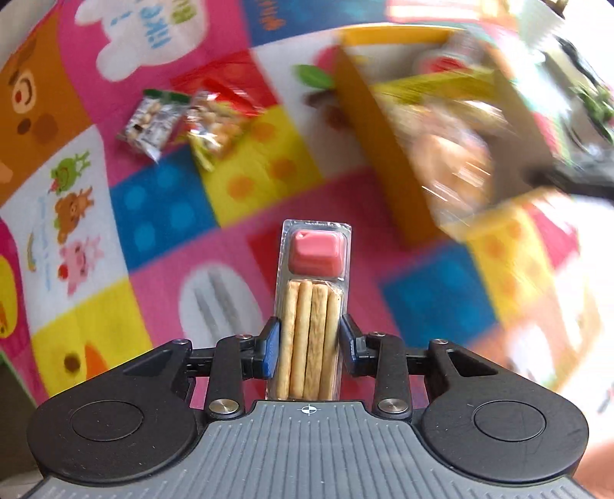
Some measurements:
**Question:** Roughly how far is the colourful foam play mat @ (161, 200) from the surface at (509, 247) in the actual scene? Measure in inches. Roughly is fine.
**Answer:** 13 inches

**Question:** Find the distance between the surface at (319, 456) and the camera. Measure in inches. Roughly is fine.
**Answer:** 2 inches

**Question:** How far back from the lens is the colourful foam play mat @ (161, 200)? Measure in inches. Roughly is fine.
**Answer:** 9 inches

